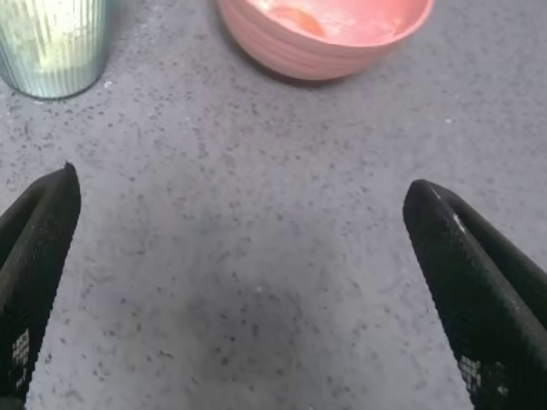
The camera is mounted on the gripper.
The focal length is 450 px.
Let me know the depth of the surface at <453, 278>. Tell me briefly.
Depth: 10.7 centimeters.

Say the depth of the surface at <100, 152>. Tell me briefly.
I'd say 27.0 centimeters.

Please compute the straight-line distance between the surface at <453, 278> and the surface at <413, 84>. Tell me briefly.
30.3 centimeters

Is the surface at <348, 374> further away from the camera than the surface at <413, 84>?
No.

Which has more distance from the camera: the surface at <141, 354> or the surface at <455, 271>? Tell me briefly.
The surface at <141, 354>, I'd say.

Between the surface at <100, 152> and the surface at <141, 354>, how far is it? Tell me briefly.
Approximately 12.6 centimeters.

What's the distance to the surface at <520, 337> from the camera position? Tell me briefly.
8.5 centimeters or so.

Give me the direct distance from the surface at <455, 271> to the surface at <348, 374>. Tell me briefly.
My estimate is 17.8 centimeters.

